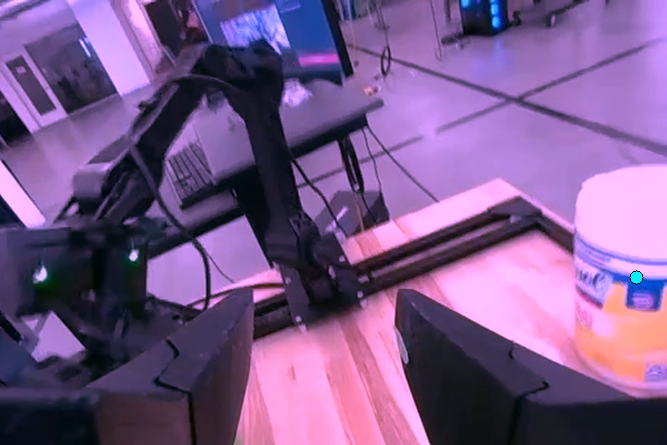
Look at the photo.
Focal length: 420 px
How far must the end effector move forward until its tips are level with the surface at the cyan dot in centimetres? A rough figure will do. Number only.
24
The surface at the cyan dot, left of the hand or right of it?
right
